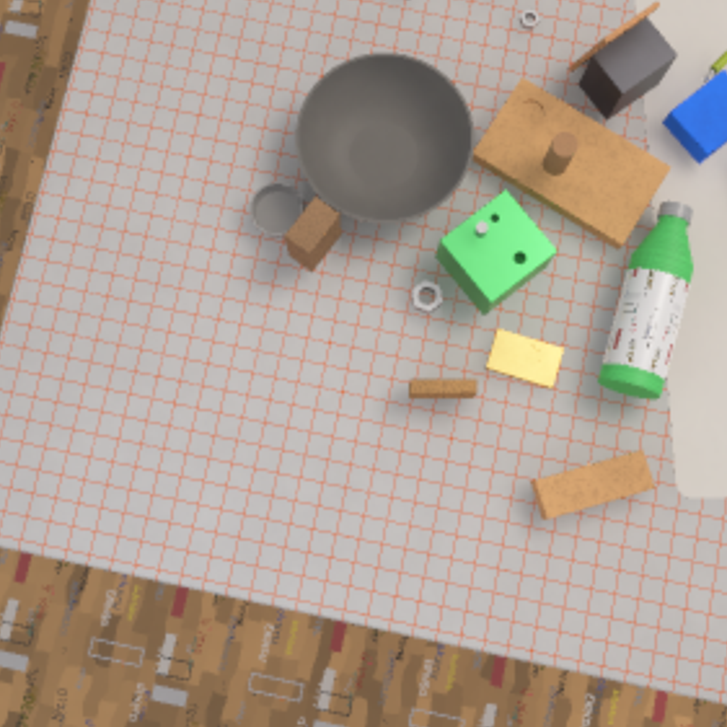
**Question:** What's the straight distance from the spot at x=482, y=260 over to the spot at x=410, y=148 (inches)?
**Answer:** 5.8

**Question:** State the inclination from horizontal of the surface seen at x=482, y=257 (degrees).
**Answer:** 0

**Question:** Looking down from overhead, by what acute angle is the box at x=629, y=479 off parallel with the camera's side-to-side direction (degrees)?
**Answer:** 16

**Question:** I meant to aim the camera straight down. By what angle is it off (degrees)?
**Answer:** 9

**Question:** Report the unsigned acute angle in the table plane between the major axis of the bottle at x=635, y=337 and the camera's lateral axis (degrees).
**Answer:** 73

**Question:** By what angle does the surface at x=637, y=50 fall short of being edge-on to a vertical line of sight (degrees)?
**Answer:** 90

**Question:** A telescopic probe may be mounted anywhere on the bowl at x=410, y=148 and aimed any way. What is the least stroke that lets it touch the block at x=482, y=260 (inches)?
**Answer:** 1.0

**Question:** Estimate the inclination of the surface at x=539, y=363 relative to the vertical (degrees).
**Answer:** 83

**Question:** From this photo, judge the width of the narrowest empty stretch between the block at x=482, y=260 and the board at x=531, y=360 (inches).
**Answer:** 0.7

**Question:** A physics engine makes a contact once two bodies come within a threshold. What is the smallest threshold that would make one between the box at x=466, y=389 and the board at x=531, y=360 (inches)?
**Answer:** 0.7

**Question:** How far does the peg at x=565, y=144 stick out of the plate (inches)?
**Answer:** 2.0

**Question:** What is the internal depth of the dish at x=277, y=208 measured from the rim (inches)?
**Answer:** 0.6

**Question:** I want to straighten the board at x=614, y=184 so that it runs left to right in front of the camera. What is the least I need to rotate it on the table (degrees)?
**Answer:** 33

